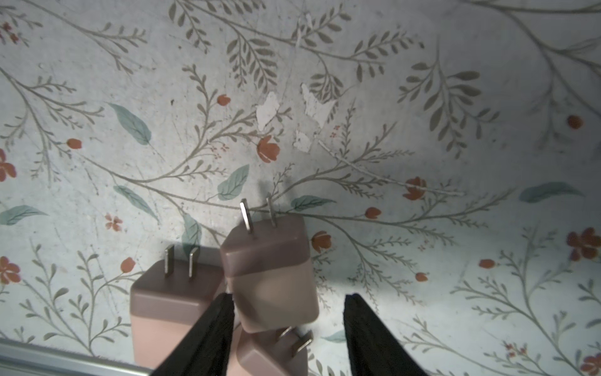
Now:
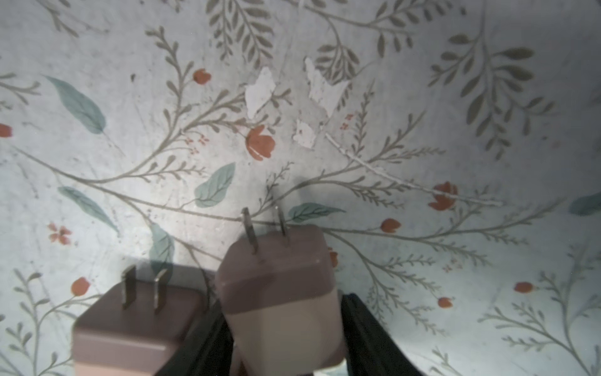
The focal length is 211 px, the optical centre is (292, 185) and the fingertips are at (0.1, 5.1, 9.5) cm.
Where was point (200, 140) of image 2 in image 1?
[222, 148]
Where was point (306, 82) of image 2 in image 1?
[303, 102]
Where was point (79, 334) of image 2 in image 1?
[136, 294]
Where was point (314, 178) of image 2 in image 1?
[311, 175]
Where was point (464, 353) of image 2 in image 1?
[440, 321]
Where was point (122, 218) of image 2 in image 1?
[161, 210]
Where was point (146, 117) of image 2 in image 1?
[181, 131]
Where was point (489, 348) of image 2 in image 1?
[461, 316]
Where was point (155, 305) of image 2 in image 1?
[190, 274]
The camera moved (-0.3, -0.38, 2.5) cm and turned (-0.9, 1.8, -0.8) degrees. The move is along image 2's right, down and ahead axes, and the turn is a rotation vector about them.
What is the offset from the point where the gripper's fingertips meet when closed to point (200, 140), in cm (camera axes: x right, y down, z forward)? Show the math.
Match in image 1: (222, 148)
Lens distortion: small
Corrected for the turn = (222, 148) rotated by (0.9, -1.8, 0.8) degrees = (215, 143)
Disparity in x = 215 - 200 = 15 px
Pixels from centre = 215 - 292 = -77 px
Depth = (focal length * move right - pixels from centre * move ahead) / disparity = (211 * (-0.3) - (-77) * 2.5) / 15 = (-63.3 - (-192.5)) / 15 = 129.2 / 15 = 8.6 cm
Right of the camera = (x - centre x) * depth / focal length = (200 - 292) * 8.6 / 211 = -3.7 cm
Down from the camera = (y - centre y) * depth / focal length = (140 - 185) * 8.6 / 211 = -1.8 cm
Offset = (right, down, depth) - fingertips = (-3.7, -1.8, 8.6) - (0.1, 5.1, 9.5) = (-3.8, -6.9, -0.9) cm
Between the fingers? no
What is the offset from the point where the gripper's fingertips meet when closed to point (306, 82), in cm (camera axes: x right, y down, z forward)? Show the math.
Match in image 1: (303, 102)
Lens distortion: small
Corrected for the turn = (303, 102) rotated by (0.9, -1.8, 0.8) degrees = (298, 98)
Disparity in y = 98 - 82 = 16 px
Pixels from centre = 98 - 185 = -87 px
Depth = (focal length * move down - pixels from centre * move ahead) / disparity = (211 * (-0.38) - (-87) * 2.5) / 16 = (-80.18 - (-217.5)) / 16 = 137.32 / 16 = 8.6 cm
Right of the camera ≈ 0.6 cm
Down from the camera ≈ -3.9 cm
Offset = (right, down, depth) - fingertips = (0.6, -3.9, 8.6) - (0.1, 5.1, 9.5) = (0.5, -9.0, -0.9) cm
Between the fingers? no
